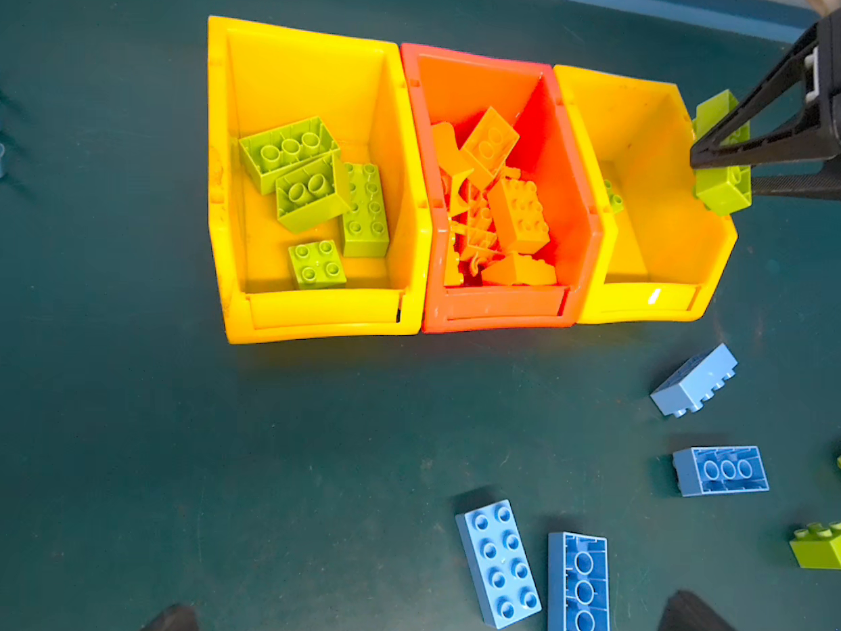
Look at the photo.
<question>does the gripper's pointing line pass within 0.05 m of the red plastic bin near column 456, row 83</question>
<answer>No</answer>
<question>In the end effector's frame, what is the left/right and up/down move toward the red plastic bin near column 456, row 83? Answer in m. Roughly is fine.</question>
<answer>Right by 0.03 m, up by 0.10 m</answer>
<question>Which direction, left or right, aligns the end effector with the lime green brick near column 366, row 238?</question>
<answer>Left</answer>
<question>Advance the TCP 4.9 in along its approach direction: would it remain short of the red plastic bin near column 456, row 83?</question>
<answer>Yes</answer>
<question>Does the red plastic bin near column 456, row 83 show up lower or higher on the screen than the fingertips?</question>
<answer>Higher</answer>
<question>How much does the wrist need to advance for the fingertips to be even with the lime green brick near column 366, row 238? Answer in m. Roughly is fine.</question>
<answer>0.25 m</answer>
